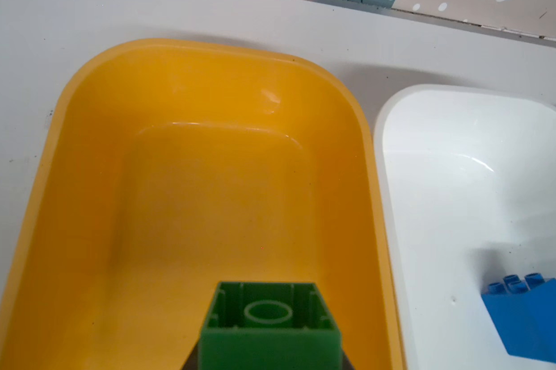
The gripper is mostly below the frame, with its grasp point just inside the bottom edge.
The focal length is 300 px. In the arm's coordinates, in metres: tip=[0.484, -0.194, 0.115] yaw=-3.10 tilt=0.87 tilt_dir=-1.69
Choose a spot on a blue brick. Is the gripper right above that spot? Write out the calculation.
Blue brick: pixel (530, 310)
Where the gripper would land: (232, 331)
Error right in the image ≈ 0.182 m
Error up in the image ≈ 0.008 m
Image right, in the arm's axes = (cos(yaw), sin(yaw)) = (cos(-3.10), sin(-3.10)) = (-0.999, -0.042)
Image up, in the arm's axes = (-sin(yaw), cos(yaw)) = (0.042, -0.999)
Move = error right × image right + error up × image up = 0.182 × (-0.999, -0.042) + 0.008 × (0.042, -0.999) = (-0.181, -0.016) m
New position = tip + move = (0.484, -0.194) + (-0.181, -0.016) = (0.303, -0.210) m
Length of the move = √((-0.181)² + (-0.016)²) = 0.182 m
Lined up (within 0.02 m)? 0.182 ≥ 0.02, so no
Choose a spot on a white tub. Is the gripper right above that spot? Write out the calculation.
White tub: pixel (503, 201)
Where the gripper would land: (232, 331)
Error right in the image ≈ 0.216 m
Error up in the image ≈ 0.084 m
Image right, in the arm's axes = (cos(yaw), sin(yaw)) = (cos(-3.10), sin(-3.10)) = (-0.999, -0.042)
Image up, in the arm's axes = (-sin(yaw), cos(yaw)) = (0.042, -0.999)
Move = error right × image right + error up × image up = 0.216 × (-0.999, -0.042) + 0.084 × (0.042, -0.999) = (-0.212, -0.093) m
New position = tip + move = (0.484, -0.194) + (-0.212, -0.093) = (0.272, -0.287) m
Length of the move = √((-0.212)² + (-0.093)²) = 0.232 m
Lined up (within 0.02 m)? 0.232 ≥ 0.02, so no
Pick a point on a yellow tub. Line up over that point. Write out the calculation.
Yellow tub: pixel (205, 178)
Where the gripper would land: (232, 331)
Error right in the image ≈ -0.022 m
Error up in the image ≈ 0.090 m
Image right, in the arm's axes = (cos(yaw), sin(yaw)) = (cos(-3.10), sin(-3.10)) = (-0.999, -0.042)
Image up, in the arm's axes = (-sin(yaw), cos(yaw)) = (0.042, -0.999)
Move = error right × image right + error up × image up = -0.022 × (-0.999, -0.042) + 0.090 × (0.042, -0.999) = (0.026, -0.089) m
New position = tip + move = (0.484, -0.194) + (0.026, -0.089) = (0.510, -0.283) m
Length of the move = √(0.026² + (-0.089)²) = 0.093 m
Lined up before the move (within 0.02 m)? 0.093 ≥ 0.02, so no
